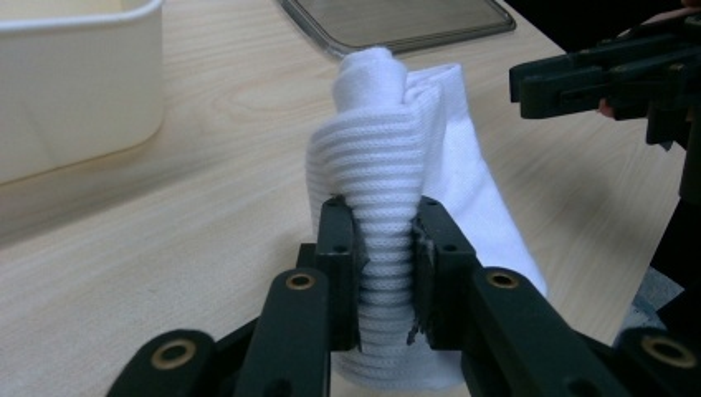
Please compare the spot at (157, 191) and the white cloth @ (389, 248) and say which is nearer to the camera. The white cloth @ (389, 248)
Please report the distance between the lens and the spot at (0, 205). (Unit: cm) About 14.8 centimeters
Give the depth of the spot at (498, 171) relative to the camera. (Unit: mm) About 278 millimeters
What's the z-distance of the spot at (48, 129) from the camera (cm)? About 14.2 centimeters
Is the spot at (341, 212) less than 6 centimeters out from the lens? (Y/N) N
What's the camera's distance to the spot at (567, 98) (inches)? About 7.9 inches
